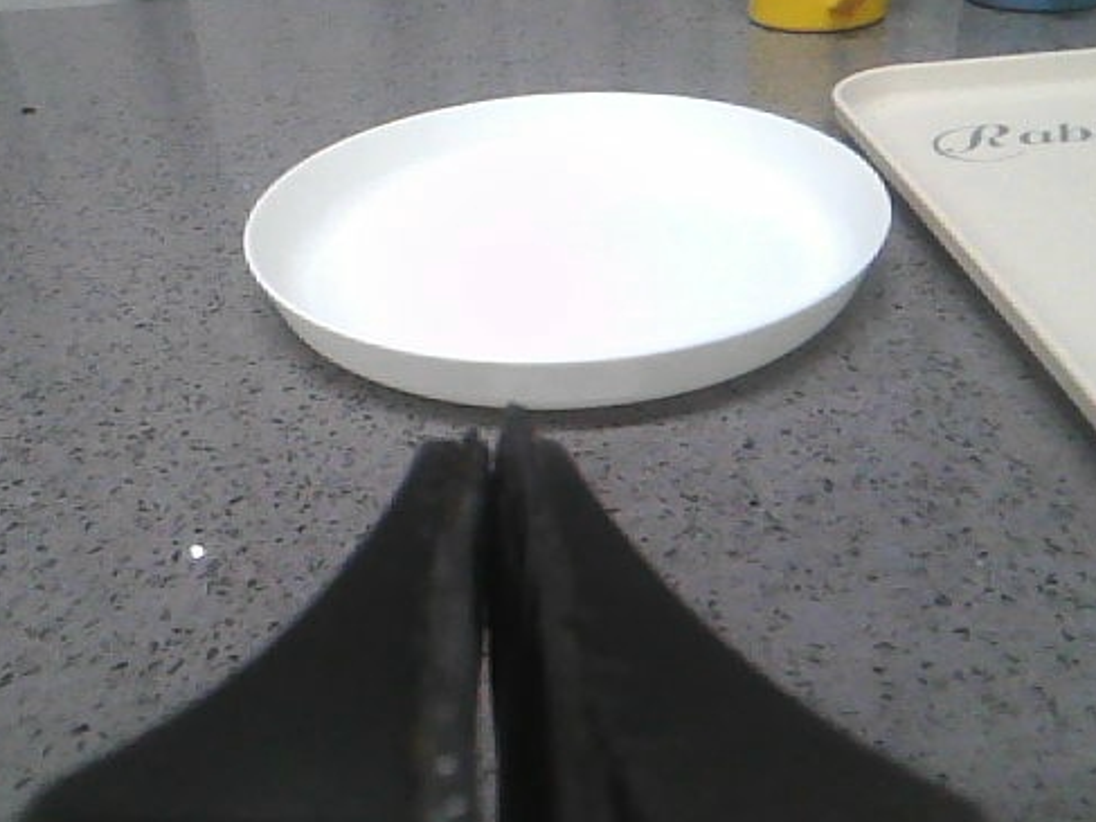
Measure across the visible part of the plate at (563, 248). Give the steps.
Physical span ≈ 17.1 cm
Edges: (246, 249), (876, 249)
Span in the image = 876 − 246 = 630 px
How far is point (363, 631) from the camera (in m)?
0.076
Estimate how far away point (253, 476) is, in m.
0.251
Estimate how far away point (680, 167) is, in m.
0.386
